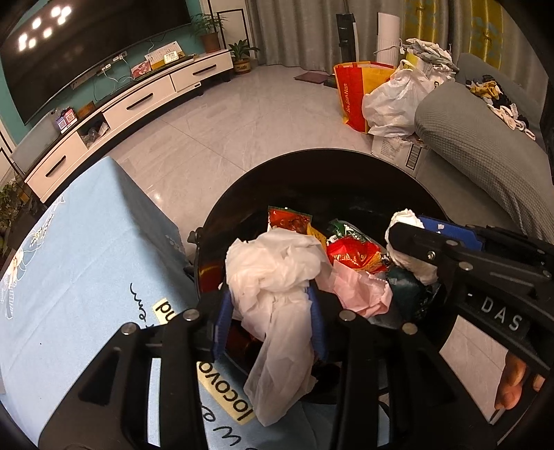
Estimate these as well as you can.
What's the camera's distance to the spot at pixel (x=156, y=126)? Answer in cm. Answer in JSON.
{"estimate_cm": 130.9}
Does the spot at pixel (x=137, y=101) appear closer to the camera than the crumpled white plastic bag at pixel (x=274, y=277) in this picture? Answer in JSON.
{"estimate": false}
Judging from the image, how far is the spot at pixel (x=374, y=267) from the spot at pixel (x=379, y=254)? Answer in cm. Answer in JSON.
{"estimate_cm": 1.7}
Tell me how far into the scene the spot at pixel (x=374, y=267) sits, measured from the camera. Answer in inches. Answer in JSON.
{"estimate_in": 8.0}
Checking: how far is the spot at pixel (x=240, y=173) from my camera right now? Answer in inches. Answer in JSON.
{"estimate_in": 33.3}
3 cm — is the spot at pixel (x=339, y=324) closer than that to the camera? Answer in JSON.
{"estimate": false}
